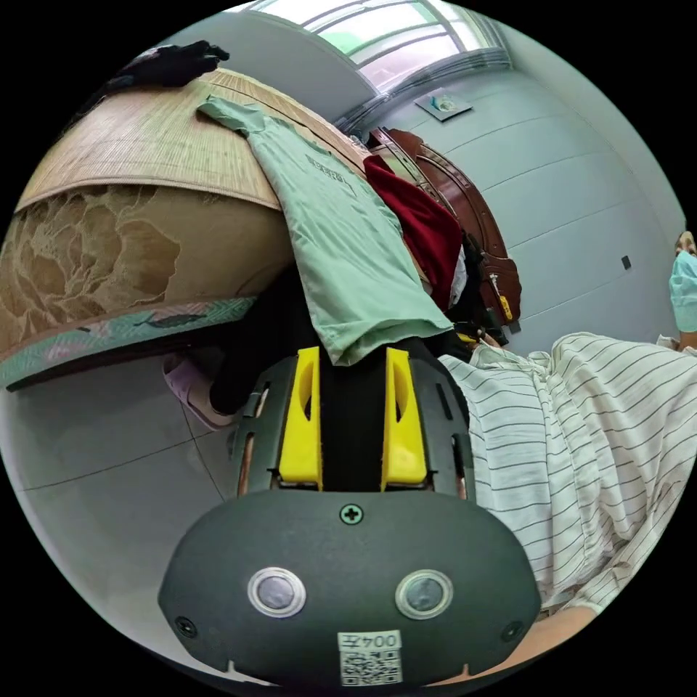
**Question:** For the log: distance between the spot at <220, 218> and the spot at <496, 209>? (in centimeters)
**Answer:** 223.1 centimeters

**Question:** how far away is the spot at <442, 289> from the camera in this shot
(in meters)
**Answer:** 0.936 meters

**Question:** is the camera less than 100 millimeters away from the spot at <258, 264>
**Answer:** No

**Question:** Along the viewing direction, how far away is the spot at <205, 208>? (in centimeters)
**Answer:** 16.2 centimeters

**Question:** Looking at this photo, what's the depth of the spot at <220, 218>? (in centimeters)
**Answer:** 18.7 centimeters

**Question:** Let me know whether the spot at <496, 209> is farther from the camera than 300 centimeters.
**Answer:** No

